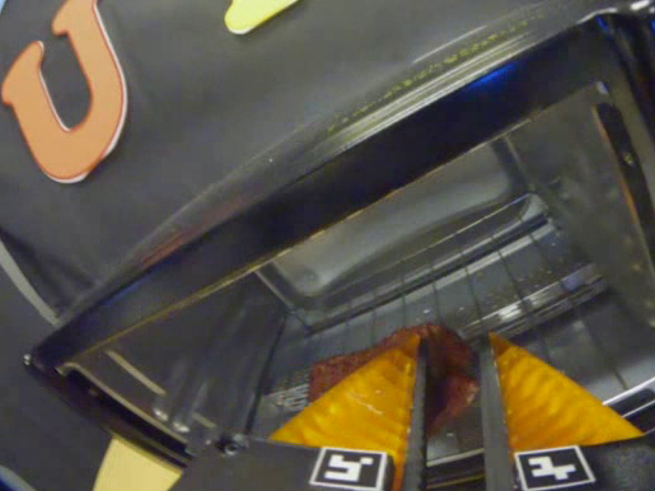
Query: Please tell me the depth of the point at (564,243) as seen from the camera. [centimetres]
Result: 23 cm
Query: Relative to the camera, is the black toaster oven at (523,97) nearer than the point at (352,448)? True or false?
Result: True
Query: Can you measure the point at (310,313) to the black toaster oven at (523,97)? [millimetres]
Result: 304 mm
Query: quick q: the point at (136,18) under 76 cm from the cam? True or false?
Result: True
